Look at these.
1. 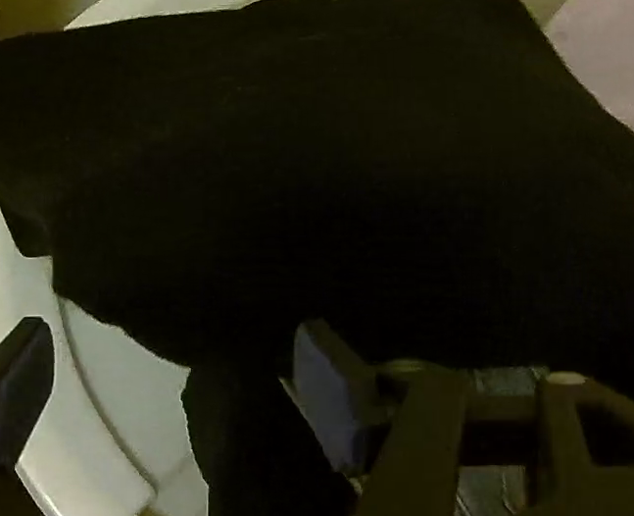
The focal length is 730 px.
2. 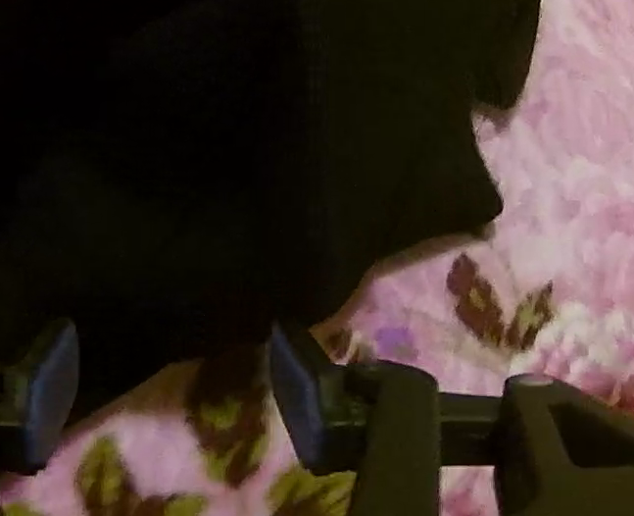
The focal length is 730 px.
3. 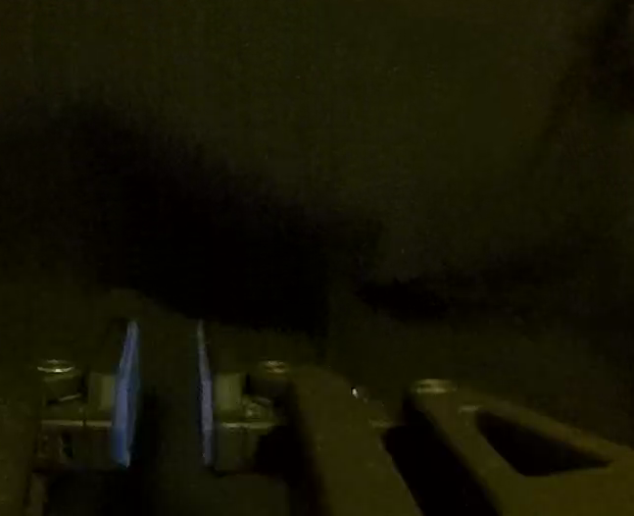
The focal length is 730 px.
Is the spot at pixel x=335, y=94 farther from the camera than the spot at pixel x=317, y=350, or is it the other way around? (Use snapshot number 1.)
The spot at pixel x=335, y=94
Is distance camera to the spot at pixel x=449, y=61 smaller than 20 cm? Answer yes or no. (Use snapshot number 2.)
No
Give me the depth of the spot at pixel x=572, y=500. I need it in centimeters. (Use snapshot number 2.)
7.3 cm
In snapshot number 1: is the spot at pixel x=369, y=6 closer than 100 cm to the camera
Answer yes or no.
Yes
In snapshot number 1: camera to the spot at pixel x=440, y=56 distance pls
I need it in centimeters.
39.2 cm
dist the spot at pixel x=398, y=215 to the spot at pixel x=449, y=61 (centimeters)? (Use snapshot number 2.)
10.6 cm
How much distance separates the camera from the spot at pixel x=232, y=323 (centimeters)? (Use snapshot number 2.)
31.6 cm
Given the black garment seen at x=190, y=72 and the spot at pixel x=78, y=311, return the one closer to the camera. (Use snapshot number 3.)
The spot at pixel x=78, y=311
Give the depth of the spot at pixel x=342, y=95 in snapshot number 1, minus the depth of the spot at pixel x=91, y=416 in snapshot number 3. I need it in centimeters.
23.5 cm
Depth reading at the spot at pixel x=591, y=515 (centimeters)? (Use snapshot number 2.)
7.0 cm
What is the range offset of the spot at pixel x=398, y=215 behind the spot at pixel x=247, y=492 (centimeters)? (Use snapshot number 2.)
6.3 cm
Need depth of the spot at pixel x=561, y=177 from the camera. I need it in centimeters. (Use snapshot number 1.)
38.5 cm
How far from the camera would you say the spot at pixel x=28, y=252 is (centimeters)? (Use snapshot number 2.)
28.5 cm
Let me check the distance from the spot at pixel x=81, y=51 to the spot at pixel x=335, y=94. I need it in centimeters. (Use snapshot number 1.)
13.9 cm
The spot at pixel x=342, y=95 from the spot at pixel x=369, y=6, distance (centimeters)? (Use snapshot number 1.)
10.2 cm
